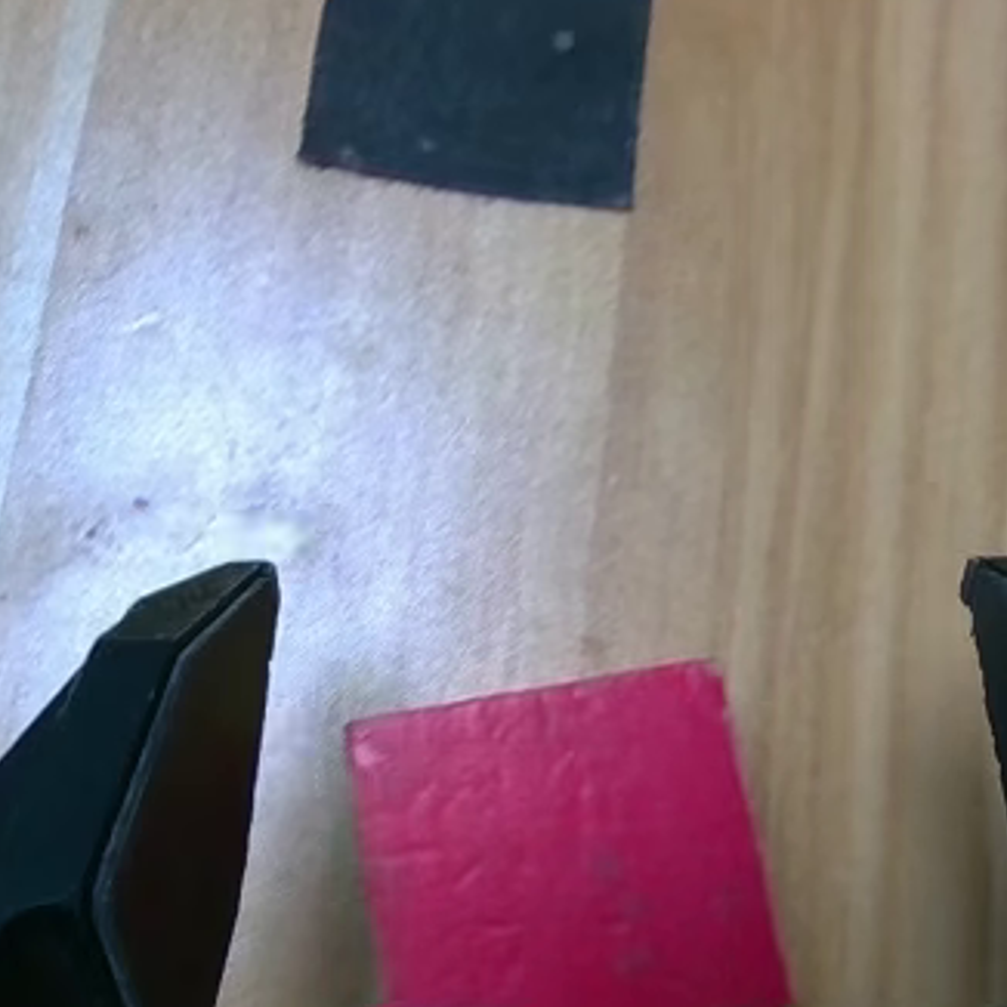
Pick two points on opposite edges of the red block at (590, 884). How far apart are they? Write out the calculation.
Real size: about 3.7 cm
Endpoints: (372, 923), (762, 855)
Apparent size = sqrt((762 - 372)^2 + (923 - 855)^2) = 396 px
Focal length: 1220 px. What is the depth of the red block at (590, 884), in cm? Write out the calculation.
Distance = focal length * real size / apparent size = 1220 * 3.7 / 396 = 11.4 cm
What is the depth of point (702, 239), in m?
0.17
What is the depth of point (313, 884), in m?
0.15
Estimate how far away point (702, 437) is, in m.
0.17
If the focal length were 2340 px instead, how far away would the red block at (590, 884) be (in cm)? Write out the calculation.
Distance = focal length * real size / apparent size = 2340 * 3.7 / 396 = 21.9 cm
